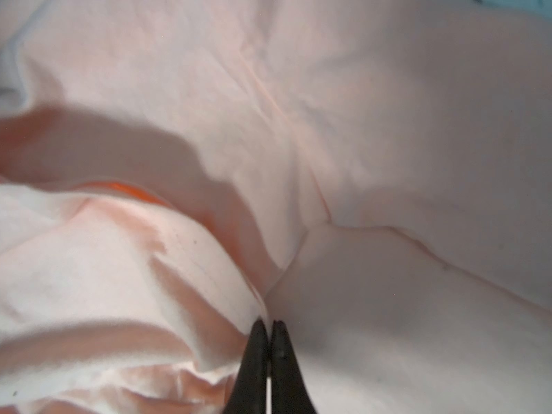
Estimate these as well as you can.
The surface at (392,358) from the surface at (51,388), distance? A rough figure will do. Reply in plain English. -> The distance separating the surface at (392,358) and the surface at (51,388) is roughly 143 mm.
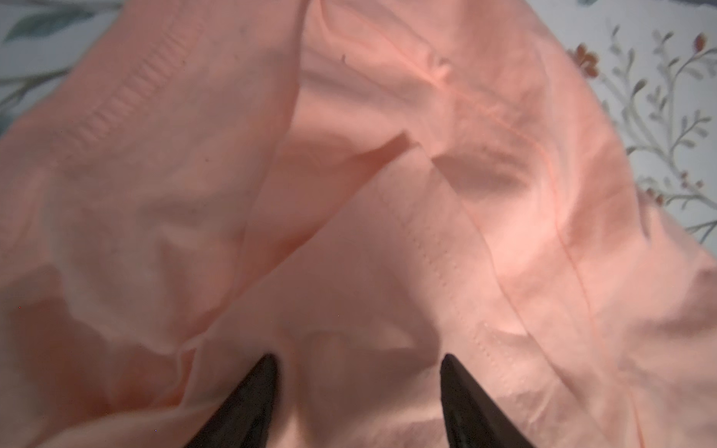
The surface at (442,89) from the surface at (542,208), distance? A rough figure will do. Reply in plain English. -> The distance separating the surface at (442,89) and the surface at (542,208) is roughly 62 mm.
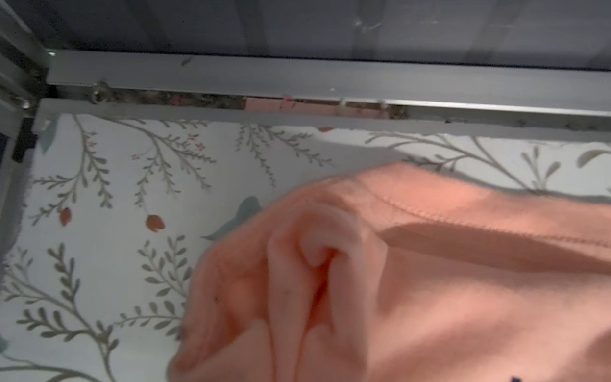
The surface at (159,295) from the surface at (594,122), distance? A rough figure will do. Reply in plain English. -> The distance separating the surface at (159,295) and the surface at (594,122) is roughly 210 mm.
